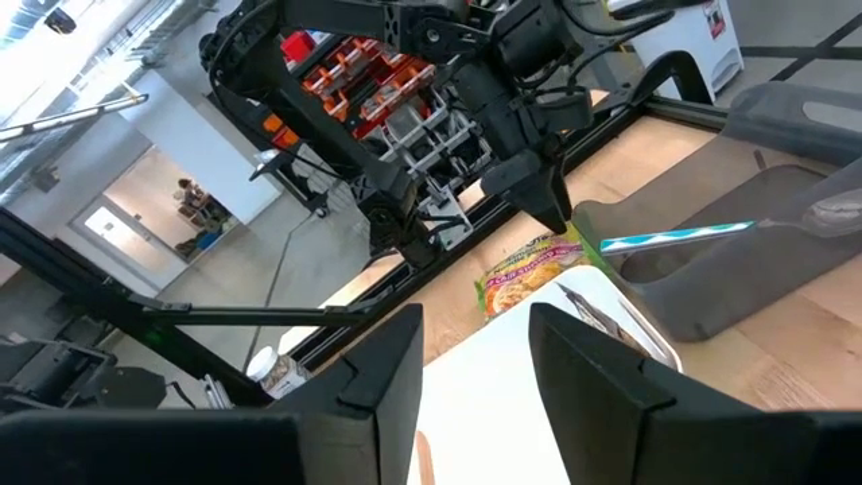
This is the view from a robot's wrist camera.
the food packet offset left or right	right by 115 millimeters
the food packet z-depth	456 millimeters
